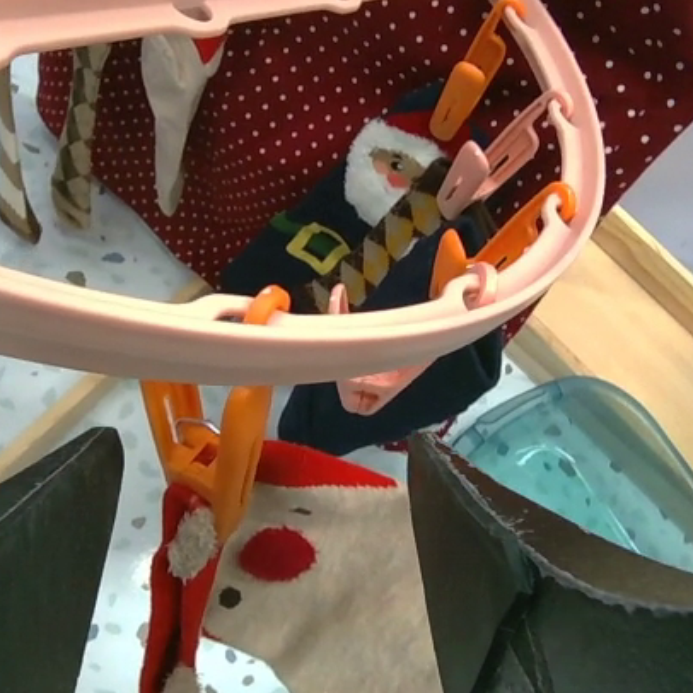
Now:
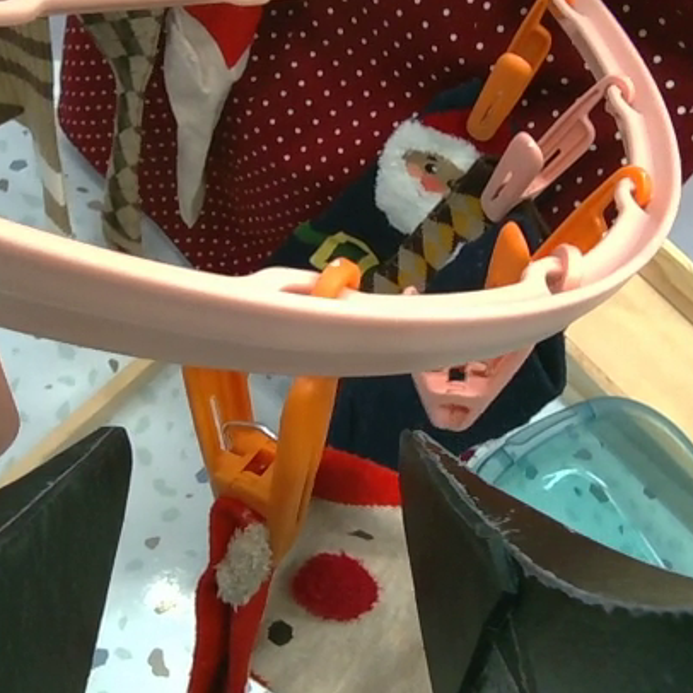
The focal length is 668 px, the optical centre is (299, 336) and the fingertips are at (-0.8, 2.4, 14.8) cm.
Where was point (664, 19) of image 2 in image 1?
[615, 27]
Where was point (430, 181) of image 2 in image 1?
[396, 178]
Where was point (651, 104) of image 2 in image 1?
[586, 119]
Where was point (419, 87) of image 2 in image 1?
[388, 85]
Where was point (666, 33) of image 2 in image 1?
[617, 40]
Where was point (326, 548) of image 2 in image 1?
[270, 524]
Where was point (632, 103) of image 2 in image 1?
[570, 117]
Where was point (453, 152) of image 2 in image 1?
[416, 151]
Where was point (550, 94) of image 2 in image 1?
[511, 95]
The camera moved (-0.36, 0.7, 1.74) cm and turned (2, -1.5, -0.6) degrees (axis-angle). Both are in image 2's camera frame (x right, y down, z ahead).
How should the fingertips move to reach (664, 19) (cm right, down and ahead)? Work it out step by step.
Match in image 1: (615, 27)
Lens distortion: small
With the camera's turn undone = (615, 27) rotated by (-2, 1.5, 0.6) degrees = (635, 55)
Shift in y = 55 - 19 = 36 px
Pixels from centre = 55 - 336 = -281 px
Depth = (focal length * move down - pixels from centre * move ahead) / shift = (668 * 0.7 - (-281) * 1.74) / 36 = (467.6 - (-488.94)) / 36 = 956.54 / 36 = 26.6 cm
Right of the camera ~ 14.8 cm
Down from the camera ~ -12.8 cm
From the fingertips = (right, down, depth) - fingertips = (14.8, -12.8, 26.6) - (-0.8, 2.4, 14.8) = (15.6, -15.2, 11.8) cm
Between the fingers? no
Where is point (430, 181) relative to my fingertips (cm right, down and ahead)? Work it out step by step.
Match in image 1: (396, 178)
Lens distortion: small
With the camera's turn undone = (396, 178) rotated by (-2, 1.5, 0.6) degrees = (415, 203)
Shift in y = 203 - 181 = 22 px
Pixels from centre = 203 - 336 = -133 px
Depth = (focal length * move down - pixels from centre * move ahead) / shift = (668 * 0.7 - (-133) * 1.74) / 22 = (467.6 - (-231.42)) / 22 = 699.02 / 22 = 31.8 cm
Right of the camera = (x - centre x) * depth / focal length = (430 - 299) * 31.8 / 668 = 6.2 cm
Down from the camera = (y - centre y) * depth / focal length = (181 - 336) * 31.8 / 668 = -7.4 cm
From the fingertips = (right, down, depth) - fingertips = (6.2, -7.4, 31.8) - (-0.8, 2.4, 14.8) = (7.0, -9.8, 17.0) cm
Between the fingers? no
